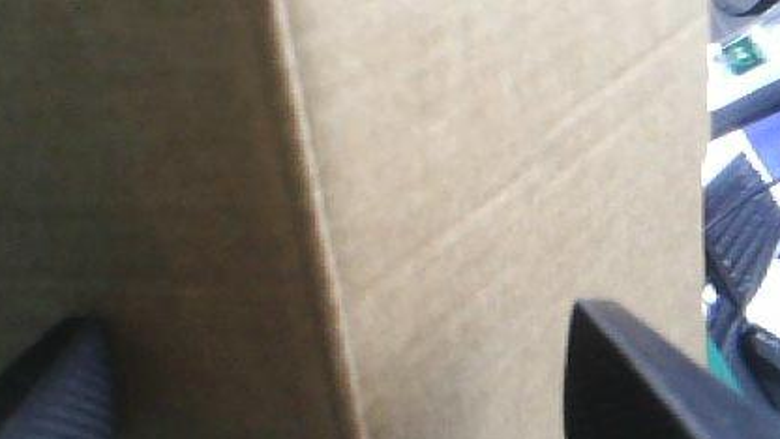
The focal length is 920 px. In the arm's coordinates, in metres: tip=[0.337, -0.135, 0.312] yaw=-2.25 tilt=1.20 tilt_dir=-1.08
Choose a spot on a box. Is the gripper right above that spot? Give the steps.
Box: at (486, 66)
Going straight down, the gripper lands at: (340, 375)
Gap right in the image ≈ 0.003 m
Gap up in the image ≈ 0.037 m
Image right, in the arm's axes = (cos(yaw), sin(yaw)) = (cos(-2.25), sin(-2.25)) = (-0.628, -0.778)
Image up, in the arm's axes = (-sin(yaw), cos(yaw)) = (0.778, -0.628)
Move = gap right × image right + gap up × image up = 0.003 × (-0.628, -0.778) + 0.037 × (0.778, -0.628) = (0.027, -0.026) m
New position = tip + move = (0.337, -0.135) + (0.027, -0.026) = (0.364, -0.161) m
Length of the move = √(0.027² + (-0.026)²) = 0.037 m
Lined up (within 0.02 m)? 0.037 ≥ 0.02, so no
